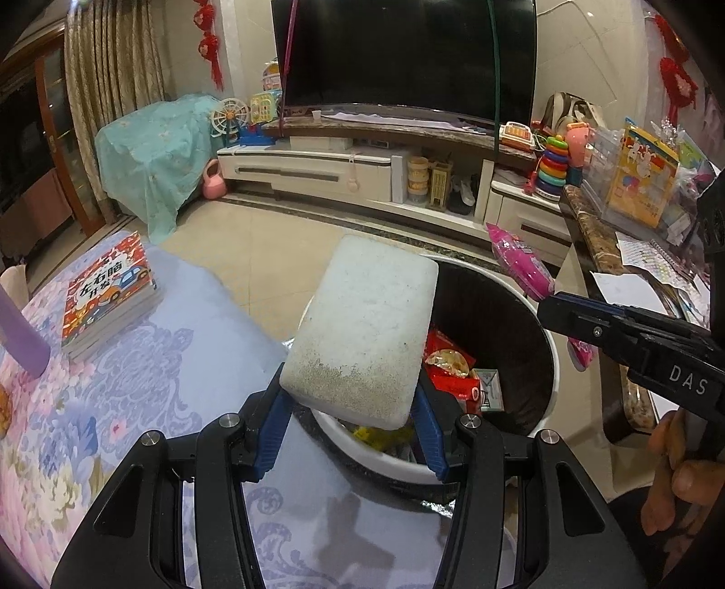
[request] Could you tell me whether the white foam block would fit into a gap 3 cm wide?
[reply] no
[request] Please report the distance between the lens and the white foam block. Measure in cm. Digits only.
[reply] 9.7
